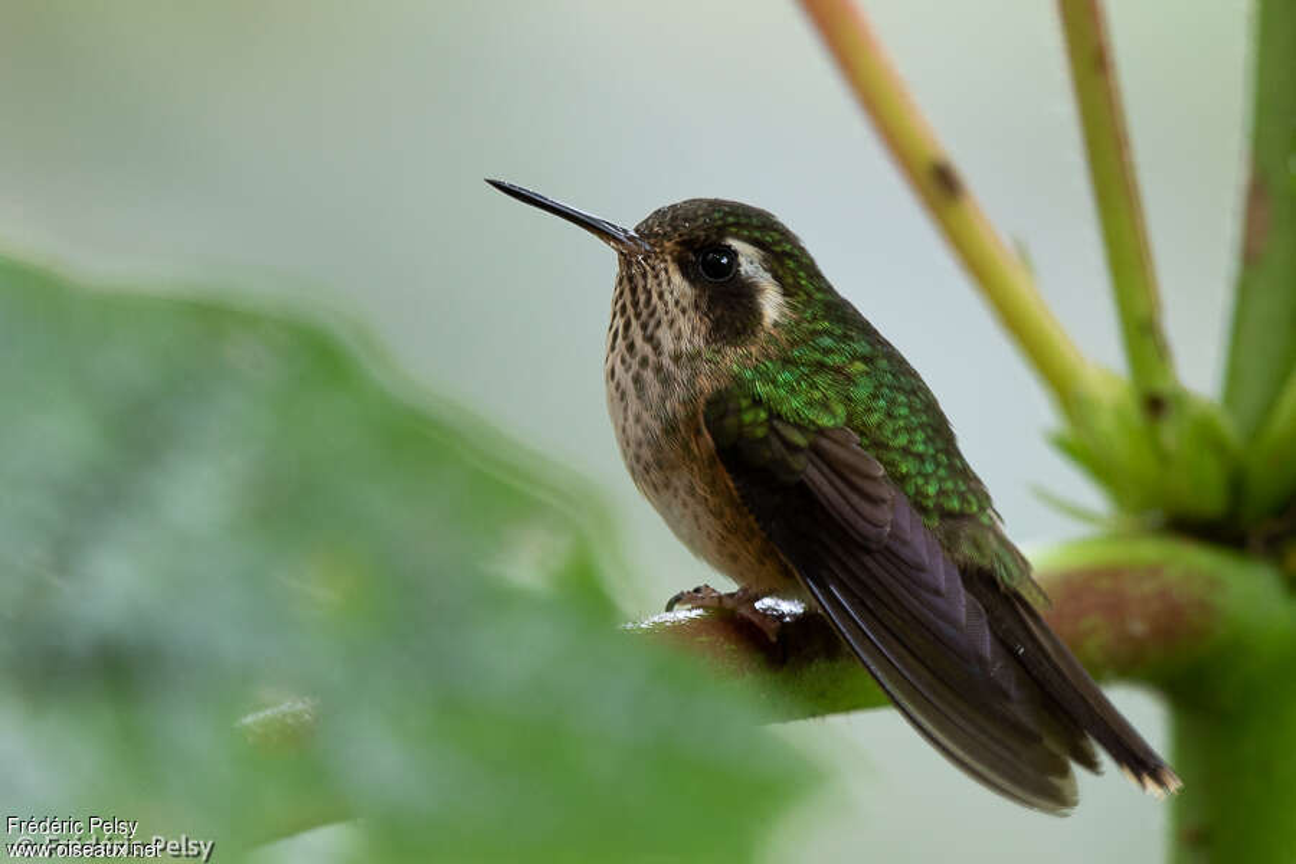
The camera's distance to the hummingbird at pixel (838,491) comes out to 8.0 in.
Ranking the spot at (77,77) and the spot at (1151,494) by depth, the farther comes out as the spot at (77,77).
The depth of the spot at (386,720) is 3.8 in.
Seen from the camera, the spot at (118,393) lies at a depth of 3.9 in.
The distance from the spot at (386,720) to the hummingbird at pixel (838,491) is 4.3 in.
